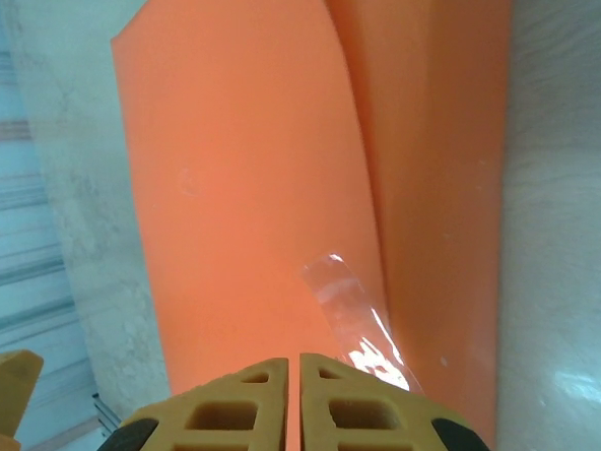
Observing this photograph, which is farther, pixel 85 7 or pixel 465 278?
pixel 85 7

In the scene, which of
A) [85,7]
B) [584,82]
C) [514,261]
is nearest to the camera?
[584,82]

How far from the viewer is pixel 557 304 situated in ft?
0.45

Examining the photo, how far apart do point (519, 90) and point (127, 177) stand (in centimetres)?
33.7

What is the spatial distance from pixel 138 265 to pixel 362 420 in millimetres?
374

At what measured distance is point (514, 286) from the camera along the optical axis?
146mm

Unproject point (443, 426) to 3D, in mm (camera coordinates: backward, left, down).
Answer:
(-62, -22, 31)

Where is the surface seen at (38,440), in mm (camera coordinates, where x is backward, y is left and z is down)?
(-655, 441, 361)

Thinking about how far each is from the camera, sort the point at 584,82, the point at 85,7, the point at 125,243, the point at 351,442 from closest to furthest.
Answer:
1. the point at 351,442
2. the point at 584,82
3. the point at 85,7
4. the point at 125,243

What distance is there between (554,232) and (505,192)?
0.066 ft

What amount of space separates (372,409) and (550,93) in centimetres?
11.2

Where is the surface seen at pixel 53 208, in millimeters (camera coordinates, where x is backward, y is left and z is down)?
(-612, 386, -26)

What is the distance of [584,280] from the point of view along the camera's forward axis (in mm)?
130

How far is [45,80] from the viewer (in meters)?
0.49

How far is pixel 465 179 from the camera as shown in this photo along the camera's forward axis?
0.484 ft

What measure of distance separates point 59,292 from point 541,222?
0.73 meters

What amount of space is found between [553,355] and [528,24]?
111 millimetres

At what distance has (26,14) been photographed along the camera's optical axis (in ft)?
1.59

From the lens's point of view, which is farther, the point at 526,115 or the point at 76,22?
the point at 76,22

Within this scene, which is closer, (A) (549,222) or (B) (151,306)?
(A) (549,222)

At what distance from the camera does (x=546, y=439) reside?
0.15 meters

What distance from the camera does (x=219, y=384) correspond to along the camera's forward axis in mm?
76

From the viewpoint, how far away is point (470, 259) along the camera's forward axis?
0.15m
